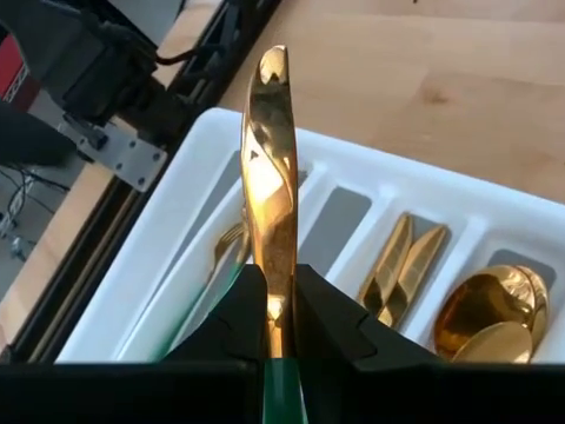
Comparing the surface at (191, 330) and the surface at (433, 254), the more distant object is the surface at (191, 330).
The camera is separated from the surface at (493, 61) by 287 mm.
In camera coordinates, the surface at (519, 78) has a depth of 275 mm.
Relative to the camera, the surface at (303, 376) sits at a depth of 90 mm.
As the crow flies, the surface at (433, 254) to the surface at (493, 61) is 151 mm.
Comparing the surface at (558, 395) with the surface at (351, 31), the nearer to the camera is the surface at (558, 395).
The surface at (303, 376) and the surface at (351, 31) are 349 mm apart.
